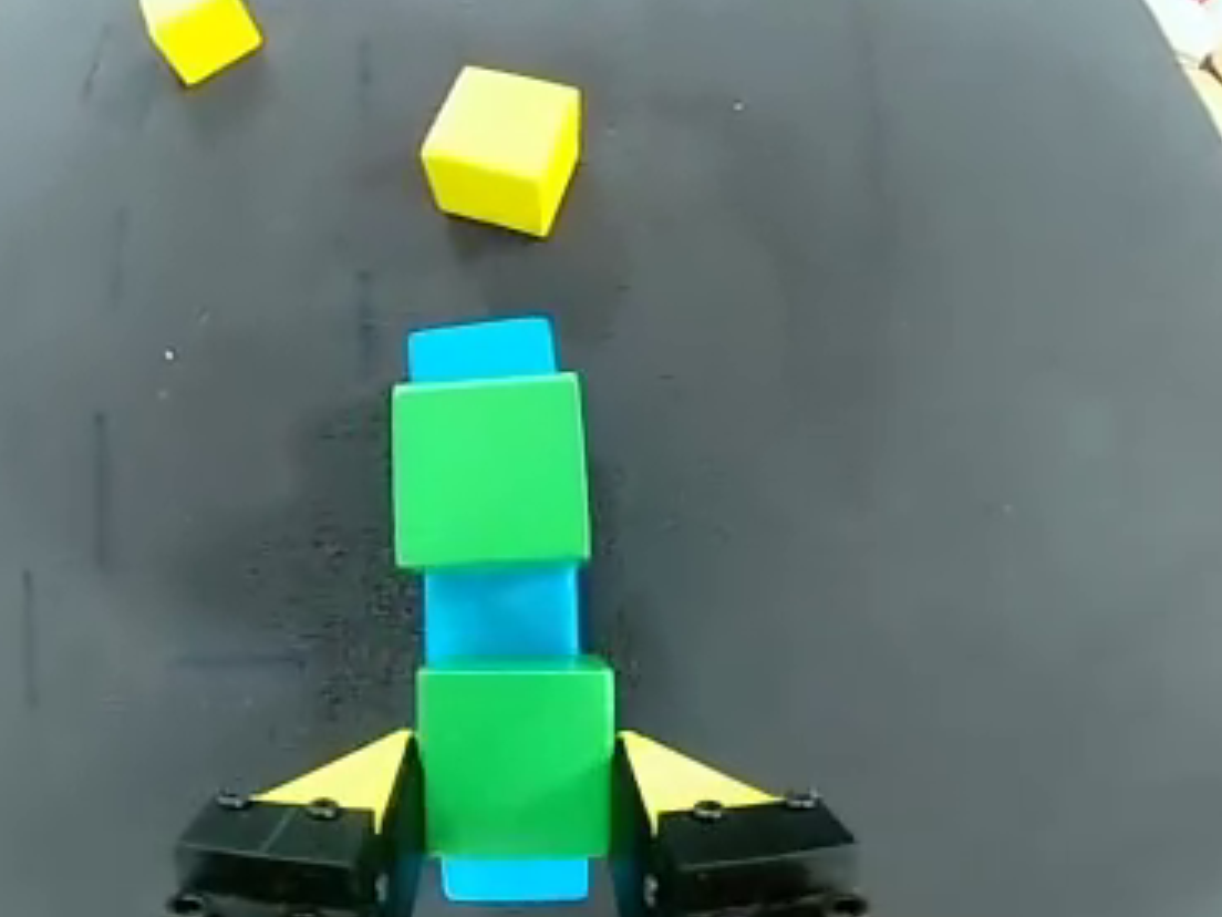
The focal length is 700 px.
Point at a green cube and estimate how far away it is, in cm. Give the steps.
Pixel: (486, 446)
Endpoints: (395, 478), (584, 467)
Apparent size = √((584 − 395)² + (478 − 467)²) = 189 px
Real size ≈ 3.0 cm
Depth = focal length × real size ÷ apparent size = 700 × 3.0 ÷ 189 = 11.1 cm
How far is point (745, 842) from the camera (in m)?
0.07
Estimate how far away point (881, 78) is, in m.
0.18
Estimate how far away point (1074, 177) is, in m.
0.17
